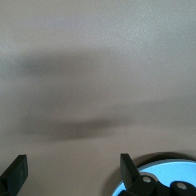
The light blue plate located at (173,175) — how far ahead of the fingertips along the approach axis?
2.7 inches.
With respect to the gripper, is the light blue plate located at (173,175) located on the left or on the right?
Right.
